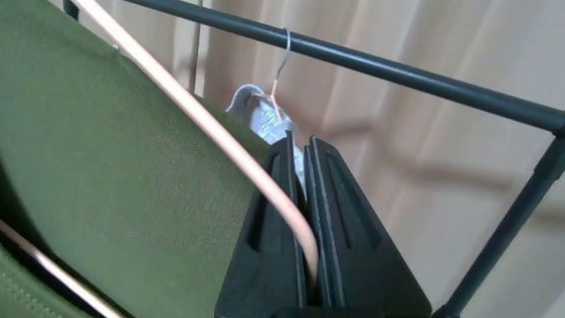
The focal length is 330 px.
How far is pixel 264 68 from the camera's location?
2.072 ft

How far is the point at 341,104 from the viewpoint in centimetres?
63.5

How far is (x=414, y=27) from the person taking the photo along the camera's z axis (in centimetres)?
55.2

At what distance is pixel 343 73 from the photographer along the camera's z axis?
2.005 ft

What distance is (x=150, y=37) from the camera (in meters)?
0.655

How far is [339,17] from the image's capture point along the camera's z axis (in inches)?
22.38

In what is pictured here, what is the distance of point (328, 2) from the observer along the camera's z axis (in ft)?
1.875

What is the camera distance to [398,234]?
2.343ft

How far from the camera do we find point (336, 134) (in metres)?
0.661
